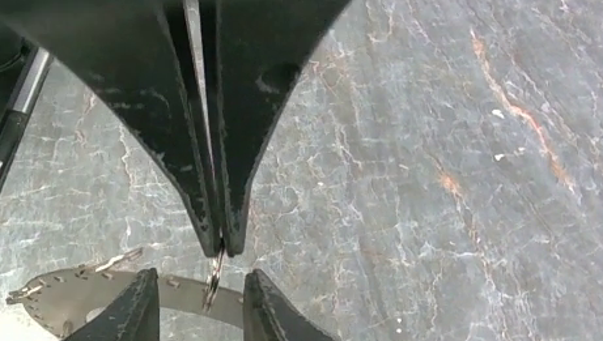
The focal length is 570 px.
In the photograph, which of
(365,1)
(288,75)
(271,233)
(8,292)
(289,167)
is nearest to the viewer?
(288,75)

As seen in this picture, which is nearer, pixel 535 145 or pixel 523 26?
pixel 535 145

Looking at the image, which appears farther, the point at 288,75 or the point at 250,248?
the point at 250,248

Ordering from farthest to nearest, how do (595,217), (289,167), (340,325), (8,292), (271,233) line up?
(595,217) > (289,167) > (271,233) > (340,325) > (8,292)

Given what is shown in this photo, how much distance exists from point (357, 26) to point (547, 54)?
0.18 meters

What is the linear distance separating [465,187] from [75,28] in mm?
424

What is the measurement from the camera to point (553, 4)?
0.63 metres

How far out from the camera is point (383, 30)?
1.812ft

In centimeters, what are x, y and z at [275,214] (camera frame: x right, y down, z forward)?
(-2.1, 3.3, 41.7)

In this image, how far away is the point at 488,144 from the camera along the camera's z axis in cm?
50.3

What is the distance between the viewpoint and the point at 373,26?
552 millimetres

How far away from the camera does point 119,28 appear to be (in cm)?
8.3

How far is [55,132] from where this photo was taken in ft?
1.35

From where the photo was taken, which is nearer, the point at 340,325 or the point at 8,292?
the point at 8,292

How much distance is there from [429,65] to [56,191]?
34.3 cm

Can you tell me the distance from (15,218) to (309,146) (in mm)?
229

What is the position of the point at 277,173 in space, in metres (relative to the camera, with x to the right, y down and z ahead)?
(-0.020, 0.002, 0.438)

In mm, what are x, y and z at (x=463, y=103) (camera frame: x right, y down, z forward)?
(136, -56, 523)

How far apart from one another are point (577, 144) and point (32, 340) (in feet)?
1.52

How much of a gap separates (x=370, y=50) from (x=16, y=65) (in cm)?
30.6

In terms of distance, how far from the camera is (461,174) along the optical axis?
47.9 cm

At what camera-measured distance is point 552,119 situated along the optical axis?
1.757ft

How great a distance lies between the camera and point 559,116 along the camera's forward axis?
1.772 feet
